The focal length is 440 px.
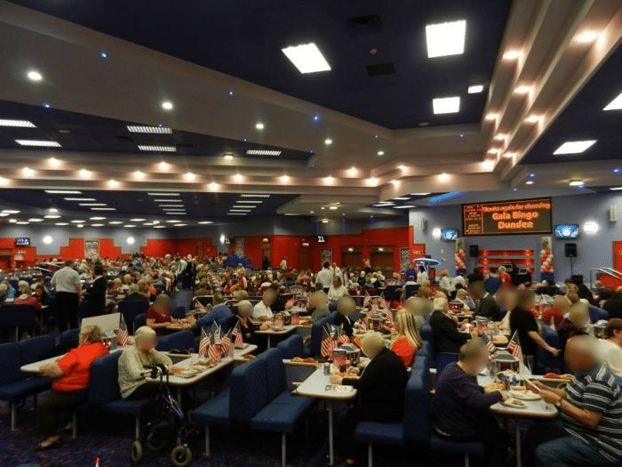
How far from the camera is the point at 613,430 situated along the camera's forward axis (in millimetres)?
2738

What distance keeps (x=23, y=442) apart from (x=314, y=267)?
2414 cm

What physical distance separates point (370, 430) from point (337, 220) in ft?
74.7

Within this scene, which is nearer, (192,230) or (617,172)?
(617,172)

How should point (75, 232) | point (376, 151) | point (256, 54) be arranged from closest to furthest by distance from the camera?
point (256, 54), point (376, 151), point (75, 232)

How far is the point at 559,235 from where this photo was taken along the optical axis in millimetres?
13914

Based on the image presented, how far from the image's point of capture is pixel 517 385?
12.6ft

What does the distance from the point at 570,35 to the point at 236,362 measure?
16.1 ft

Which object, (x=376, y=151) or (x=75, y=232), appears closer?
(x=376, y=151)

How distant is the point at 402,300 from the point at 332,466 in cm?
714

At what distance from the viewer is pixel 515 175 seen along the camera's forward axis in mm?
11211

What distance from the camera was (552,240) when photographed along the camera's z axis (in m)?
14.1

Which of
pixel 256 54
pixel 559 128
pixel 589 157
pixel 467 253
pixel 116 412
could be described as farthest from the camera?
pixel 467 253

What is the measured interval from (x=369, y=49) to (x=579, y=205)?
11173 millimetres

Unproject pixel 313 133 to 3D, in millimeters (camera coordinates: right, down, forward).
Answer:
(45, -2018, 9000)

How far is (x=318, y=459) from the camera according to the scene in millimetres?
4039

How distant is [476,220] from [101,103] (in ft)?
41.7

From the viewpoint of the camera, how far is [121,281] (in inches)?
509

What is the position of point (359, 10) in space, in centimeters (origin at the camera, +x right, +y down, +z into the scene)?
(50, -231, 459)

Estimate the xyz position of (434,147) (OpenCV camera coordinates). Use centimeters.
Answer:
(301, -209, 1077)

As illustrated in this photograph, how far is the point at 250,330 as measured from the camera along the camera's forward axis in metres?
6.73

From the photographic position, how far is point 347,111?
8297mm

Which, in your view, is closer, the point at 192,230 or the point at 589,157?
the point at 589,157
